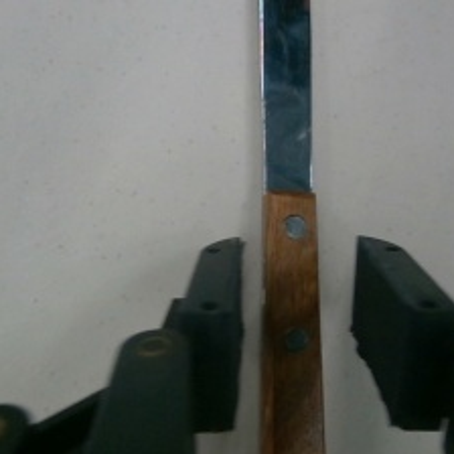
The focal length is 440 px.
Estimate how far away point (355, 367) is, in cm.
11.8
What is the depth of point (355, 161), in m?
0.13
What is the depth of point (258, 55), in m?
0.13
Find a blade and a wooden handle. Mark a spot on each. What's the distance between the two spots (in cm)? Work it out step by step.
Blade: pixel (288, 100), depth ≈ 12.6 cm
Wooden handle: pixel (290, 380), depth ≈ 9.4 cm
Difference across the image ≈ 7.0 cm
Depth difference = 12.6 - 9.4 = 3.2 cm
Total distance = sqrt(difference across the image^2 + depth difference^2) = sqrt(7.0^2 + 3.2^2) = 7.7 cm
